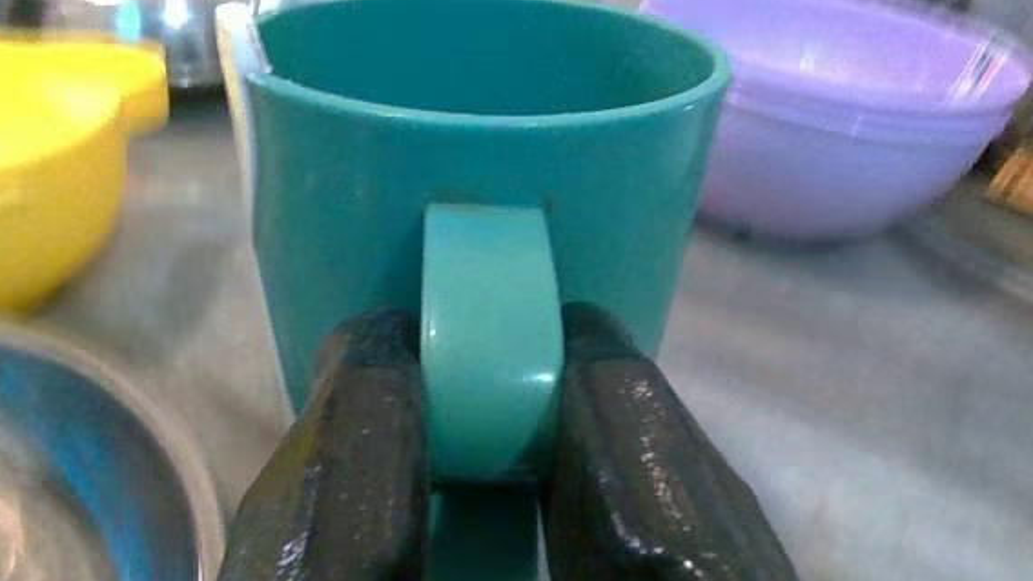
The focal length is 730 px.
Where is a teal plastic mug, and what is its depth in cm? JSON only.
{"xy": [480, 161], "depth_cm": 9.5}
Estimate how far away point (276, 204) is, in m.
0.12
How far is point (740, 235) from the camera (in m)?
0.31
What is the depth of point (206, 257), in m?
0.25
